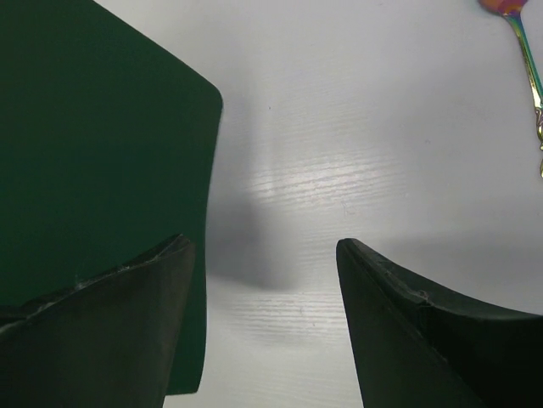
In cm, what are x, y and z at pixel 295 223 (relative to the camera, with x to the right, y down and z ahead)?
(2.5, 2.0, 31.1)

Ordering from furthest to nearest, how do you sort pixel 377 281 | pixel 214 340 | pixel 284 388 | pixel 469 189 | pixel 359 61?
pixel 214 340 → pixel 284 388 → pixel 359 61 → pixel 469 189 → pixel 377 281

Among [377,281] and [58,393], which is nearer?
[58,393]

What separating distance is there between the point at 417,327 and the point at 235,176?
0.28 meters

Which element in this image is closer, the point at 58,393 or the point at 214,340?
the point at 58,393

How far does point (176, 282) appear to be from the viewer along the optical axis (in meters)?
0.13

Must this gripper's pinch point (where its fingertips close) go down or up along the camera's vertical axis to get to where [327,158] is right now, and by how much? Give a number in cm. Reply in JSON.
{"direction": "up", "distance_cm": 5.7}

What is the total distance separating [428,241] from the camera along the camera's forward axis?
0.27 metres

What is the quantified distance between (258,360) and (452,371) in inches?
11.65

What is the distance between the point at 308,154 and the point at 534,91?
177 mm

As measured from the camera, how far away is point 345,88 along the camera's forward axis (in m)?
0.29

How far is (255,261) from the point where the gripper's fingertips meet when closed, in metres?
0.18

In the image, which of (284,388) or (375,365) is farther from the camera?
(284,388)

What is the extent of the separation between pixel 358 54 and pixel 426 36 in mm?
55

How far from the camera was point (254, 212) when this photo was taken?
326mm

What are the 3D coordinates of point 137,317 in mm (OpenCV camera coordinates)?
(-35, 31, 89)

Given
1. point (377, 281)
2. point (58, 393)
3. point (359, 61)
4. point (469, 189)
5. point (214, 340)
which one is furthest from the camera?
point (214, 340)

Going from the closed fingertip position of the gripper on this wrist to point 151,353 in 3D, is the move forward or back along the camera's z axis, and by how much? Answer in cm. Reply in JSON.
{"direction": "back", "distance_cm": 4.9}

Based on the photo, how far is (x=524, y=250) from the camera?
249mm

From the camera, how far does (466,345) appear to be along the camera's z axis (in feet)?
0.17

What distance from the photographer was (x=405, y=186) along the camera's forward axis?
27.8 cm

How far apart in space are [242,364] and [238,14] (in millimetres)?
350

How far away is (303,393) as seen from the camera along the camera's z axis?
30.9 centimetres

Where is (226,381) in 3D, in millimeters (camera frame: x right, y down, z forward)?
(-43, 182, 336)

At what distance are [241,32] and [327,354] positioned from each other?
1.048 ft

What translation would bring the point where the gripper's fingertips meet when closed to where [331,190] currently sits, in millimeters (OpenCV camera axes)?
(58, -28, 150)

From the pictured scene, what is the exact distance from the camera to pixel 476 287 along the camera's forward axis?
26.0 cm
